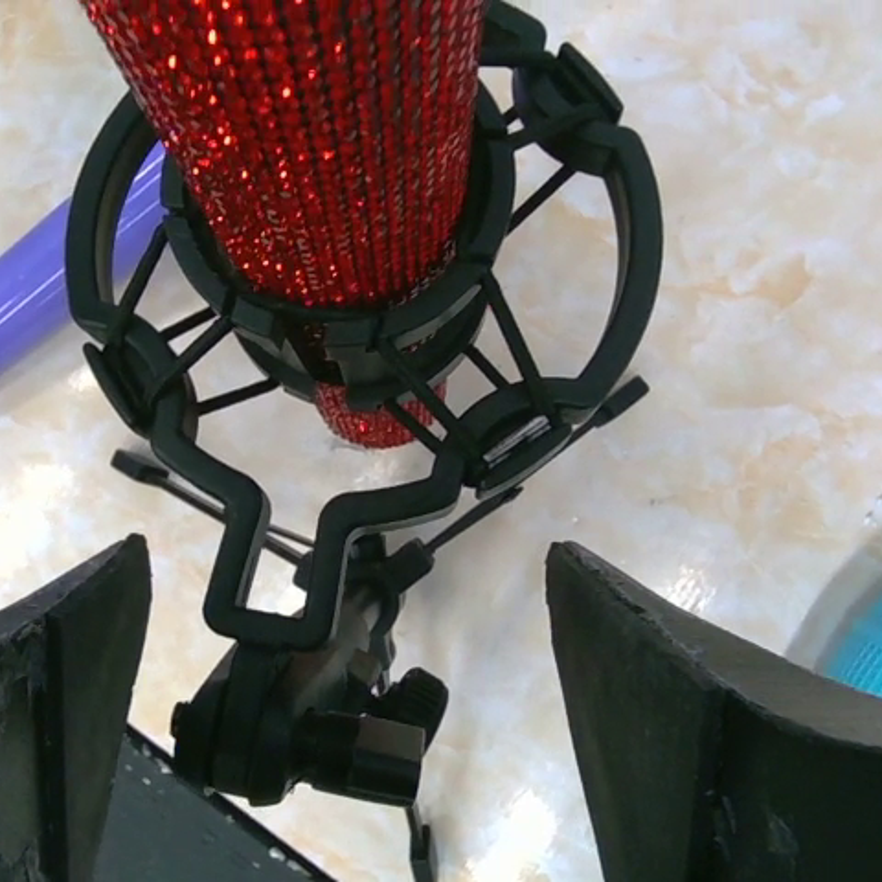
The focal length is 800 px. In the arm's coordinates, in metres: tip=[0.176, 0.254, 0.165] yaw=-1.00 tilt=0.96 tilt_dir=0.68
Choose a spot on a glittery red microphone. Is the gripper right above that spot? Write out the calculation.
Glittery red microphone: pixel (305, 96)
Where the gripper would land: (346, 555)
Offset right in the picture ~ 0.008 m (as if seen from straight overhead; perspective puts the point's pixel left of the landing spot)
Offset up in the picture ~ 0.048 m
Picture right, in the arm's axes = (cos(yaw), sin(yaw)) = (cos(-1.00), sin(-1.00)) = (0.540, -0.841)
Picture up, in the arm's axes = (-sin(yaw), cos(yaw)) = (0.841, 0.540)
Move = offset right * picture right + offset up * picture up = 0.008 * (0.540, -0.841) + 0.048 * (0.841, 0.540) = (0.045, 0.019) m
Target = tip + move = (0.176, 0.254) + (0.045, 0.019) = (0.221, 0.273) m
Length of the move = sqrt(0.045**2 + 0.019**2) = 0.049 m
Lined up (within 0.02 m)? 0.049 >= 0.02, so no
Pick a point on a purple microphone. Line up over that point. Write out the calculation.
Purple microphone: pixel (8, 311)
Where the gripper would land: (346, 555)
Offset right in the picture ~ -0.146 m
Offset up in the picture ~ 0.080 m
Picture right, in the arm's axes = (cos(yaw), sin(yaw)) = (cos(-1.00), sin(-1.00)) = (0.540, -0.841)
Picture up, in the arm's axes = (-sin(yaw), cos(yaw)) = (0.841, 0.540)
Move = offset right * picture right + offset up * picture up = -0.146 * (0.540, -0.841) + 0.080 * (0.841, 0.540) = (-0.012, 0.166) m
Target = tip + move = (0.176, 0.254) + (-0.012, 0.166) = (0.164, 0.420) m
Length of the move = sqrt((-0.012)**2 + 0.166**2) = 0.166 m
Lined up to begin with (within 0.02 m)? 0.166 >= 0.02, so no
